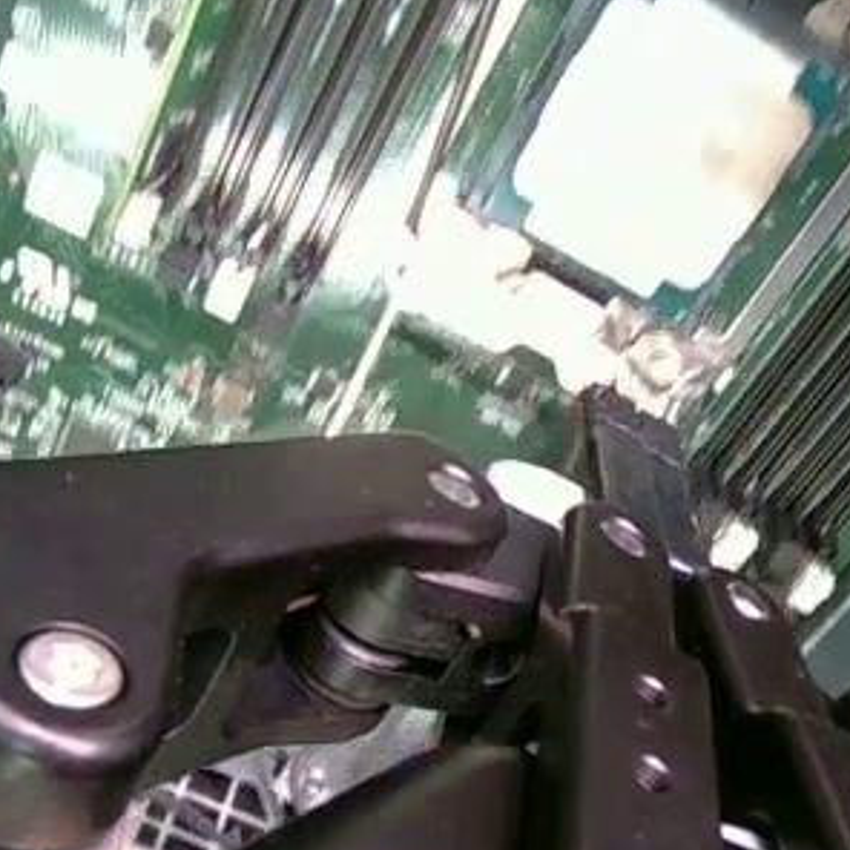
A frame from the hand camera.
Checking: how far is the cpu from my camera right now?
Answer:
~20.0 centimeters
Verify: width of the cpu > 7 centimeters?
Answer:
no
